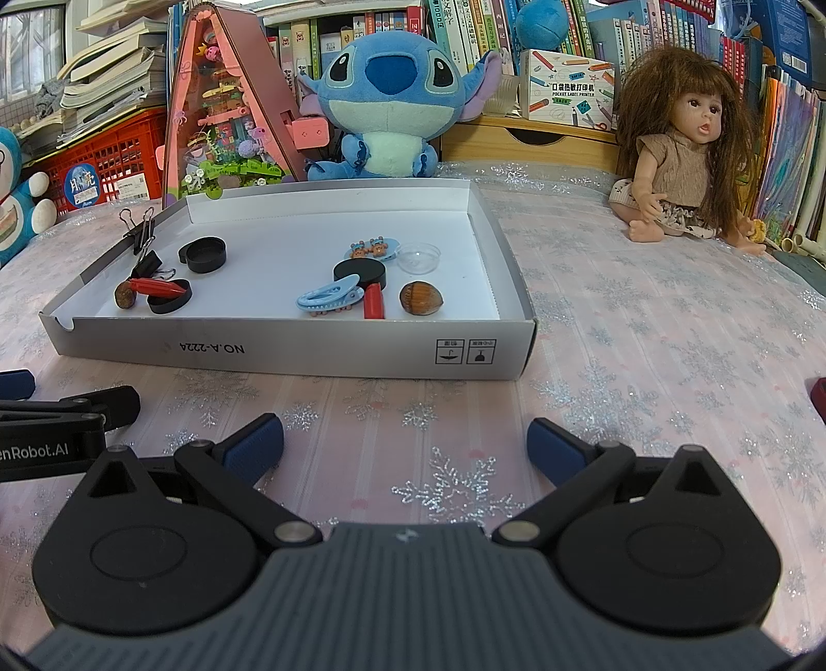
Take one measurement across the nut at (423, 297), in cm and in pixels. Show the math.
Actual size: about 2.3 cm
Edge pixels: (401, 305), (439, 292)
Size in pixels = sqrt((439 - 401)^2 + (305 - 292)^2) = 40 px
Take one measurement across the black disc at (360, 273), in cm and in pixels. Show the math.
Actual size: about 3.3 cm
Edge pixels: (333, 273), (385, 273)
Size in pixels = 385 - 333 = 52 px
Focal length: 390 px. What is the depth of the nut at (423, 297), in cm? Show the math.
Distance = focal length * actual size / size in pixels = 390 * 2.3 / 40 = 22.4 cm
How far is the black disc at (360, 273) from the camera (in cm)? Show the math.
Distance = focal length * actual size / size in pixels = 390 * 3.3 / 52 = 24.8 cm
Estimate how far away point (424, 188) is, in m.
0.345
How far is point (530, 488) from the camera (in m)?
0.135
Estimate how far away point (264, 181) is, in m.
0.368
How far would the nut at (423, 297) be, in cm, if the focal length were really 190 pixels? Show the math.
Distance = focal length * actual size / size in pixels = 190 * 2.3 / 40 = 10.9 cm
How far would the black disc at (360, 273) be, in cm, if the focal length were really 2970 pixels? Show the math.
Distance = focal length * actual size / size in pixels = 2970 * 3.3 / 52 = 188.5 cm
